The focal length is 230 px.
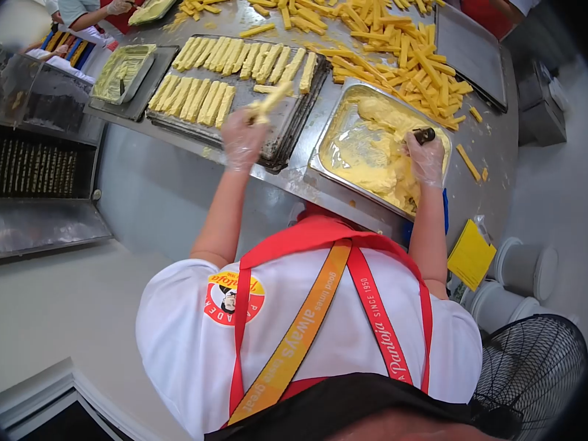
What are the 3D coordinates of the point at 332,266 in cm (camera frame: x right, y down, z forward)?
(4.6, 5.4, 25.8)

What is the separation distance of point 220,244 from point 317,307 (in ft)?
0.86

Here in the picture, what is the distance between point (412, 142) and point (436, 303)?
30.5cm

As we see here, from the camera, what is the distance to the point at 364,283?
9.56 inches

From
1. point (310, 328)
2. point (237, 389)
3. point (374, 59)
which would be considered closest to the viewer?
point (237, 389)

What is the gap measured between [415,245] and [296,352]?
1.089ft

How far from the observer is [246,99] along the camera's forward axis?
20.18 inches

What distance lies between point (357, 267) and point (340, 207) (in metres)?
0.31

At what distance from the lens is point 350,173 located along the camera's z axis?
0.53 metres

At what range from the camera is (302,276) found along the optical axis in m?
0.24

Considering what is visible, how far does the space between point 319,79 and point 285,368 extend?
62.1cm

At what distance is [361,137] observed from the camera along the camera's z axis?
0.53 metres

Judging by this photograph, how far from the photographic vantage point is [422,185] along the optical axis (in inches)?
14.88

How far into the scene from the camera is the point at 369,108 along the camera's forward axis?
0.49 metres

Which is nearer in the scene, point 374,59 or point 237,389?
point 237,389

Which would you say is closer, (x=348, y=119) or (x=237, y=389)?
(x=237, y=389)

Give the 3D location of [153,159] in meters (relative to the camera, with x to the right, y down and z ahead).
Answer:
(-1.005, -0.439, 1.357)

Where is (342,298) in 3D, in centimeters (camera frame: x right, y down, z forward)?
(5.3, 8.2, 22.6)

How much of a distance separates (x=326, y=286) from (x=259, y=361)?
10.9cm

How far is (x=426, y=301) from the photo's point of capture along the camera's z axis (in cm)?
23.1

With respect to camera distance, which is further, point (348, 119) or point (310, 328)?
point (348, 119)

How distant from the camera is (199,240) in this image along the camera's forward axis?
1.355 feet

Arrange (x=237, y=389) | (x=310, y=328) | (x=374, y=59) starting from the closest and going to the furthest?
(x=237, y=389) → (x=310, y=328) → (x=374, y=59)
